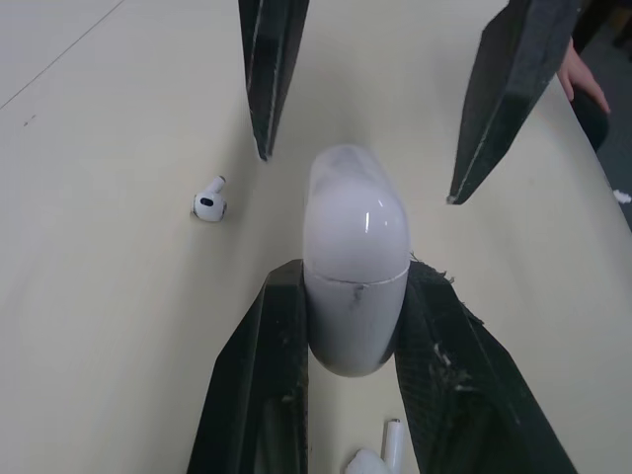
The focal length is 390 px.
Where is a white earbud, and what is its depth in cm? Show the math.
Position in the image: (209, 204)
Opposite edges: (194, 198), (222, 198)
Size in the image = 222 - 194 = 28 px
True size ≈ 1.4 cm
Depth = focal length * true size / size in the image = 390 * 1.4 / 28 = 19.5 cm
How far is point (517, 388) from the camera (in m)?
0.060
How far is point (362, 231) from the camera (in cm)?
6.7
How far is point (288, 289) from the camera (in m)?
0.072
